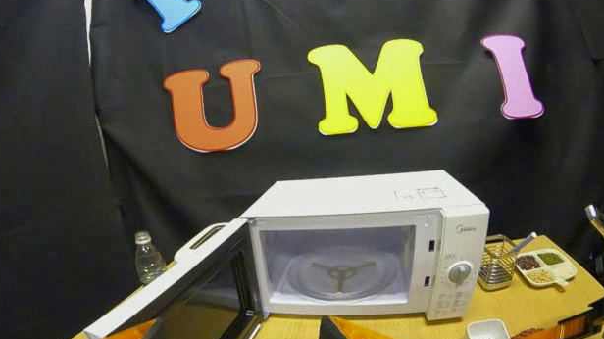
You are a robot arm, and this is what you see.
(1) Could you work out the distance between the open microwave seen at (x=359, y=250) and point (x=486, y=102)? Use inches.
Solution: I get 23.4 inches.
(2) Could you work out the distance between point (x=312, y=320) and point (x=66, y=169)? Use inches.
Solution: I get 31.8 inches.
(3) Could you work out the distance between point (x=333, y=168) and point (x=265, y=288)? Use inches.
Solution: I get 17.9 inches.
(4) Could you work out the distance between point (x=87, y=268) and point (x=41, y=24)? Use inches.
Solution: I get 35.8 inches.
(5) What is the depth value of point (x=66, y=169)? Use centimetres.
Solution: 72.7 centimetres or so.
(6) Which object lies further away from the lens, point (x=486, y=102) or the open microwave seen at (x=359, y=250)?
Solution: My answer is point (x=486, y=102).
